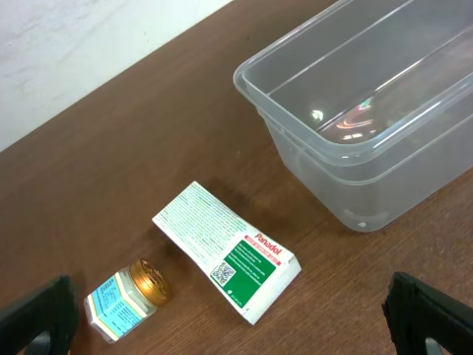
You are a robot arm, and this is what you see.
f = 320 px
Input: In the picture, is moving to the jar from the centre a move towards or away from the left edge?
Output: towards
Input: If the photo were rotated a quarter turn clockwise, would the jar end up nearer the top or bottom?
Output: top
